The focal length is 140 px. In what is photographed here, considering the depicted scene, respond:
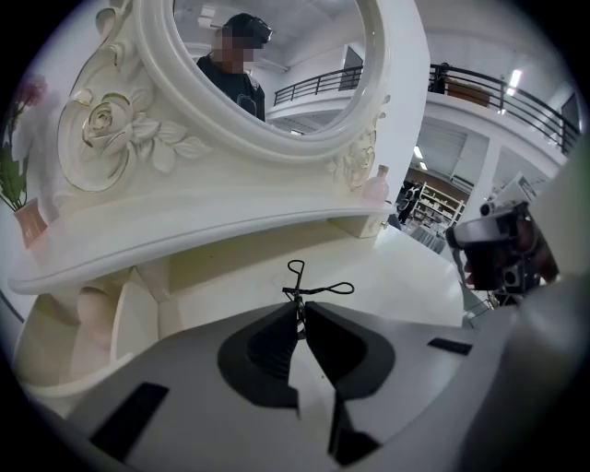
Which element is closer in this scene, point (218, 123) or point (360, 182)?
point (218, 123)

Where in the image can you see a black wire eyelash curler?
[301,290]

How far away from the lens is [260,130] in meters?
0.164

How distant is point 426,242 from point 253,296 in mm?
3045

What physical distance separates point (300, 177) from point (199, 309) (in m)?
0.274

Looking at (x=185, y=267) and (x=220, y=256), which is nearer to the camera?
(x=185, y=267)

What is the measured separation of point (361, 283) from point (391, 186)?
0.767m

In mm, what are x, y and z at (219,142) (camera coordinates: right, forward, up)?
(-104, 151, 125)

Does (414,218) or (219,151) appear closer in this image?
(219,151)

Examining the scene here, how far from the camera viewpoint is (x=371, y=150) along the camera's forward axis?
1.152ft

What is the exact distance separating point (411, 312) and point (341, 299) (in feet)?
0.428

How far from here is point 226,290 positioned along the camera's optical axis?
154 mm

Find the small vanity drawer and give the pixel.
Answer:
[100, 325]

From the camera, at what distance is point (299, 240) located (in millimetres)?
284

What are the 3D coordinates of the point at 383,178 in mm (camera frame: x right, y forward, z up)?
(249, 355, 170)

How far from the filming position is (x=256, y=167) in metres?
0.207

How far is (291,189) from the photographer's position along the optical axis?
0.266 meters

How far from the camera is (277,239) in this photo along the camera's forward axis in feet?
0.883

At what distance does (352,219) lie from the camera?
0.346 metres
